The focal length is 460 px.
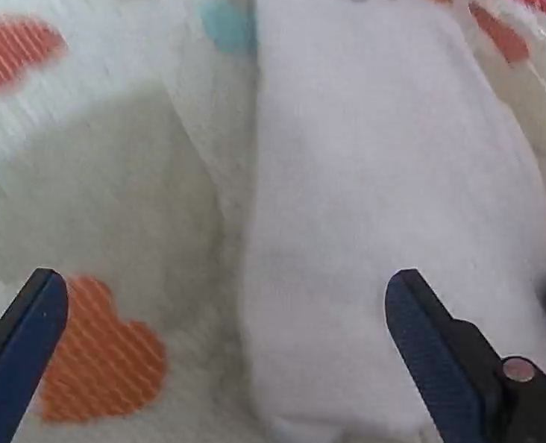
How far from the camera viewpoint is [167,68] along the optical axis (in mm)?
238

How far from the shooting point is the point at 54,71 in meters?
0.211

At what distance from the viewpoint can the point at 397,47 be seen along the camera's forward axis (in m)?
0.254

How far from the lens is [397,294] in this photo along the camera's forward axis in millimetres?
108

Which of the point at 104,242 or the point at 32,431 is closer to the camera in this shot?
the point at 32,431

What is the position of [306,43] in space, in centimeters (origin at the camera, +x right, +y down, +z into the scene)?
(1.8, -8.9, 22.0)

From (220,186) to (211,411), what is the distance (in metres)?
0.104

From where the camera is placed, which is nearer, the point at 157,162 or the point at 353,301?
the point at 353,301

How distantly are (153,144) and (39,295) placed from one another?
13.0cm

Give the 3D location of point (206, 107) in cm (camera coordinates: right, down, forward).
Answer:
(-3.5, -6.0, 23.6)

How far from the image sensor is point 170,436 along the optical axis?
15.3 centimetres

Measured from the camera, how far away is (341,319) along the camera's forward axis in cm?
14.9

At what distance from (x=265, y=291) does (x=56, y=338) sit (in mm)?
74

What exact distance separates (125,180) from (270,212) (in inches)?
2.85

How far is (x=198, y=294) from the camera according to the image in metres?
0.186

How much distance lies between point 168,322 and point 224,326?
0.023m

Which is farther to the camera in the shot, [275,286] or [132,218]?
[132,218]

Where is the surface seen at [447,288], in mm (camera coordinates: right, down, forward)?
(71, 29, 176)

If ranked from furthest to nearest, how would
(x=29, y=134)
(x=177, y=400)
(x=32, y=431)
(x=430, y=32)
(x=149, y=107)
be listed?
(x=430, y=32) > (x=149, y=107) > (x=29, y=134) > (x=177, y=400) > (x=32, y=431)

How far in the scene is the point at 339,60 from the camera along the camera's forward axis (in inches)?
8.79

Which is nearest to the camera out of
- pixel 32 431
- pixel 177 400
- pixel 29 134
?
pixel 32 431

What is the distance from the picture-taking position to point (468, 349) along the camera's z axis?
0.083m

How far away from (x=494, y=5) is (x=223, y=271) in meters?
0.482
